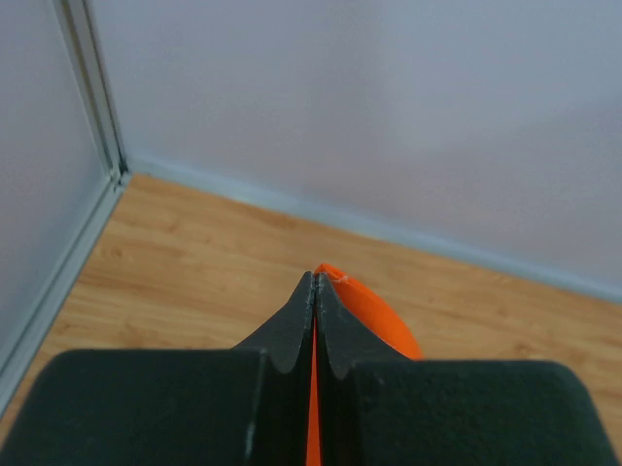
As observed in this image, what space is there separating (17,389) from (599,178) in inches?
33.75

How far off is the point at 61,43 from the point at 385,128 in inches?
16.56

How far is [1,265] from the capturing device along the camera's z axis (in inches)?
17.43

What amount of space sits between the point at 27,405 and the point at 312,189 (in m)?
0.652

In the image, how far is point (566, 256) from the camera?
733 mm

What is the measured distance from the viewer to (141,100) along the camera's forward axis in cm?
57.2

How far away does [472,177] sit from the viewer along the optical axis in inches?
23.72

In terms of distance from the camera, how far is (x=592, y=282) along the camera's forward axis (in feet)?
2.590

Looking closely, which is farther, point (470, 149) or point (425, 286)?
point (425, 286)

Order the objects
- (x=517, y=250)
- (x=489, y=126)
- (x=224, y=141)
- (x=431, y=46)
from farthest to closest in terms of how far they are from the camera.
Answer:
(x=517, y=250) > (x=224, y=141) > (x=489, y=126) > (x=431, y=46)

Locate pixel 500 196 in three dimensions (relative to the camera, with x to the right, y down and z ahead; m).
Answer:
(0.304, -0.065, 0.628)

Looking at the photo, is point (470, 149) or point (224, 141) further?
point (224, 141)

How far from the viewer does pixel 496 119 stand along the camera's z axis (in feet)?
1.689

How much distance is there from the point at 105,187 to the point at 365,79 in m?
0.473

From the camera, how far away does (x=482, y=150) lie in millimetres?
560

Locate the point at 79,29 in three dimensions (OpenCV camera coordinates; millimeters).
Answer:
(-292, -253, 459)

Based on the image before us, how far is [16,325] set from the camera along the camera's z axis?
0.495 metres
